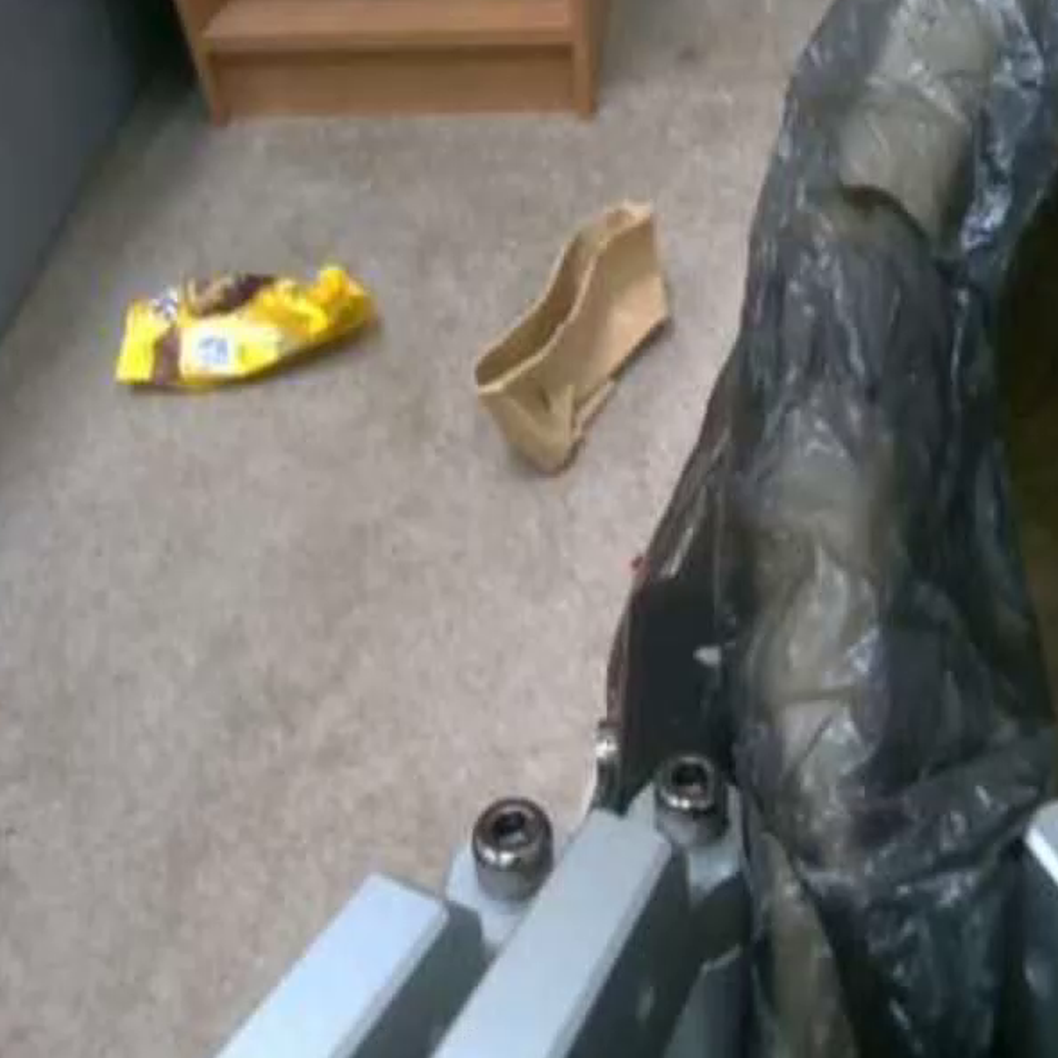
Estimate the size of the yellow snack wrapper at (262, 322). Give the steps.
Actual span ≈ 19.0 cm
Edge pixels: (120, 349), (372, 302)
Span in the image = sqrt((372 - 120)^2 + (349 - 302)^2) = 256 px
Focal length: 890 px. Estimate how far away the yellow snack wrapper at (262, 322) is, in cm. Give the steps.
Depth = focal length * actual span / span in the image = 890 * 19.0 / 256 = 66.1 cm
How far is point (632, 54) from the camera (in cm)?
95.4
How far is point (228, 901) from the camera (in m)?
0.443
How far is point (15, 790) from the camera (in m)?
0.482
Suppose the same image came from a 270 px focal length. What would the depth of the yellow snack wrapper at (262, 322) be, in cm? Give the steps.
Depth = focal length * actual span / span in the image = 270 * 19.0 / 256 = 20.0 cm
